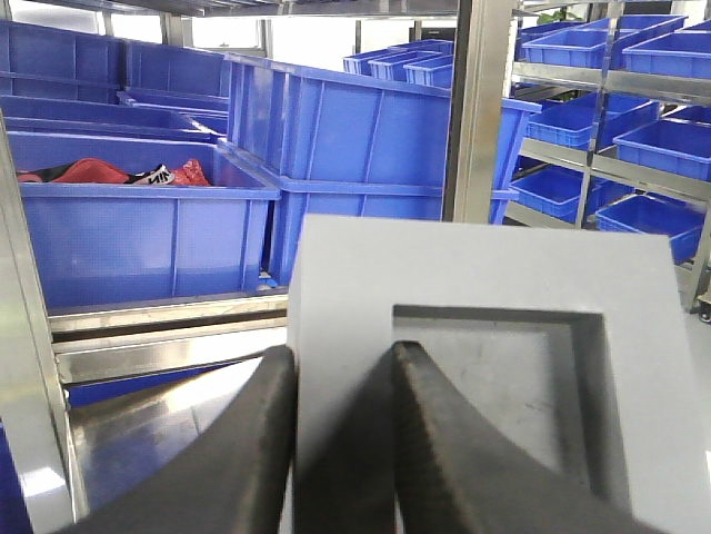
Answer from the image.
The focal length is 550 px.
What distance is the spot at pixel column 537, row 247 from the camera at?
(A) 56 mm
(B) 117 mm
(B)

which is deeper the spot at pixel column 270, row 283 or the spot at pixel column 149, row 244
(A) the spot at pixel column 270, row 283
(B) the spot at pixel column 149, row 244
(A)

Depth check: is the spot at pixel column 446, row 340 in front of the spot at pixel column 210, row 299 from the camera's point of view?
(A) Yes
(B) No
(A)

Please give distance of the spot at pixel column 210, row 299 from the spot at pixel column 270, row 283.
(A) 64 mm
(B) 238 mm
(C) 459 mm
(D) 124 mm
(D)

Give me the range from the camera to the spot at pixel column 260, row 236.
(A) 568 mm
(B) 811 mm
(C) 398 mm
(B)

